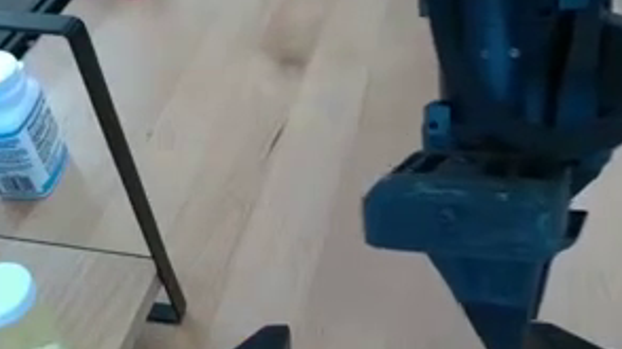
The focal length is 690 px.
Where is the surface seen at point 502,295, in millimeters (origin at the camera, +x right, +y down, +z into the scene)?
(72, 45, 250)

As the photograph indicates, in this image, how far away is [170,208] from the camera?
0.437 m

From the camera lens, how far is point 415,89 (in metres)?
0.503

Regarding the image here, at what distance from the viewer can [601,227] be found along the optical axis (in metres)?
0.395

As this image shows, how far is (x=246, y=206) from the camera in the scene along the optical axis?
0.433 meters

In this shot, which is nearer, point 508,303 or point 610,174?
point 508,303

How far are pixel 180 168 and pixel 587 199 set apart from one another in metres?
0.260

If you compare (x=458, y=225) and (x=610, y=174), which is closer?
(x=458, y=225)

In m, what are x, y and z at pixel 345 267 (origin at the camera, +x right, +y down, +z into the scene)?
(0.021, 0.054, 0.391)

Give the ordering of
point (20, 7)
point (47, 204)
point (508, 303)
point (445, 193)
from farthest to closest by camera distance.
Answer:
1. point (20, 7)
2. point (47, 204)
3. point (508, 303)
4. point (445, 193)

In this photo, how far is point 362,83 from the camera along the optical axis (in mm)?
515

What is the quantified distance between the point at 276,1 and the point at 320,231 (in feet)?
0.887

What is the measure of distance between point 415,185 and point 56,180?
1.093 ft

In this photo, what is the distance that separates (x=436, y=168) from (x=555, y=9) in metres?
0.057

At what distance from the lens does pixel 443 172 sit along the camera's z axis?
0.657ft

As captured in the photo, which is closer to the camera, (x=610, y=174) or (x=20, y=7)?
(x=610, y=174)

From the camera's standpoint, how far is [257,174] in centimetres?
45.3

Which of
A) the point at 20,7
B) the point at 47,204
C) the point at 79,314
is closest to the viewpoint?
the point at 79,314

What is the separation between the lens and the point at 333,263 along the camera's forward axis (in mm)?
394

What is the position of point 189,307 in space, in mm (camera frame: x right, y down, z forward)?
(-66, 74, 379)

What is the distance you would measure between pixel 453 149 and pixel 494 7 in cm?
4.2

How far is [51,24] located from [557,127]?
0.178m

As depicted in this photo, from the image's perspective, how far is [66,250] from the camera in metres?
0.355
